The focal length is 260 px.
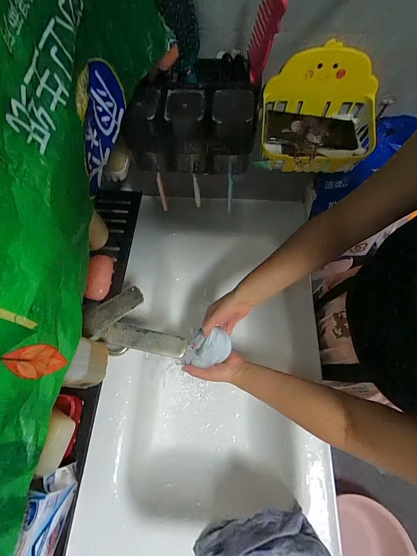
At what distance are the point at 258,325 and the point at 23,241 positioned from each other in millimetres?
554

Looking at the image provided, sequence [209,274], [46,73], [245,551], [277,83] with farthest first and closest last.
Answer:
[209,274]
[277,83]
[245,551]
[46,73]

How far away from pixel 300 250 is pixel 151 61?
1.147 feet

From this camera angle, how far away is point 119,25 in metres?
0.300

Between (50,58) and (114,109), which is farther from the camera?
(114,109)

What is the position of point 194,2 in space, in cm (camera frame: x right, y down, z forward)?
(-1.9, -37.4, 35.2)

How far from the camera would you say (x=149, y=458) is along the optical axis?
0.561m

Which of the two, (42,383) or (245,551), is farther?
(245,551)

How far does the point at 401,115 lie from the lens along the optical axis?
0.470 meters

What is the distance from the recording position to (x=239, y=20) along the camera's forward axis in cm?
40.8

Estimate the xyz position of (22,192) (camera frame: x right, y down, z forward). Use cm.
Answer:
(-12.5, -5.8, 17.5)

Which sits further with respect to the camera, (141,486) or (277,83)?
(141,486)

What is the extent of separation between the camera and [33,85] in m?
0.178

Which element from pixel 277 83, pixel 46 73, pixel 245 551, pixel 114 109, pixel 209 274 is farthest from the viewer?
pixel 209 274

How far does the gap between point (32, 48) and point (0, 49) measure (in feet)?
0.105

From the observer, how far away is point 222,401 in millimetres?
643

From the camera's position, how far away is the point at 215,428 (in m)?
0.615

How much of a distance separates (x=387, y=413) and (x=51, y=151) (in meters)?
0.480

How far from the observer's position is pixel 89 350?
1.131 feet

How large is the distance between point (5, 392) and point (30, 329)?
0.041m

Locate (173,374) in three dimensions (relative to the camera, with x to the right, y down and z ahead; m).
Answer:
(-0.090, 0.245, 0.659)

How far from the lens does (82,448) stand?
373mm

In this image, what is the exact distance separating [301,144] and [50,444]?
1.844 ft
